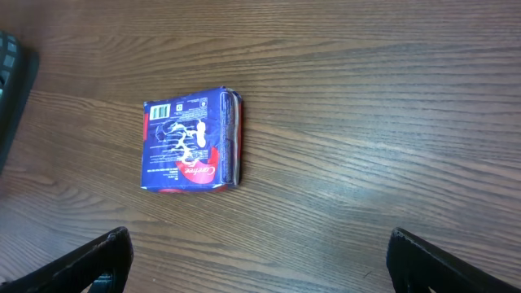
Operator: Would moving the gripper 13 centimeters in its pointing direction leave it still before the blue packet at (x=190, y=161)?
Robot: Yes.
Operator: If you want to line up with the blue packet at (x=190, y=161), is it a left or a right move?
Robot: Left.
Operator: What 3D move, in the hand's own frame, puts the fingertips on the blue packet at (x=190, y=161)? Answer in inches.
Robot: Left by 3.2 inches, down by 3.0 inches, forward by 8.0 inches.
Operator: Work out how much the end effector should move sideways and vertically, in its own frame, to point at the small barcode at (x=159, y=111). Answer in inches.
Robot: Left by 5.1 inches, down by 1.2 inches.
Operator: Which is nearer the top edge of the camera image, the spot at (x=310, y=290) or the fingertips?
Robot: The fingertips.
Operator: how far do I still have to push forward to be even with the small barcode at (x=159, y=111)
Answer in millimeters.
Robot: About 256 millimeters.
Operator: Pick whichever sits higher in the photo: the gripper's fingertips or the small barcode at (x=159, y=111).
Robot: The small barcode at (x=159, y=111).
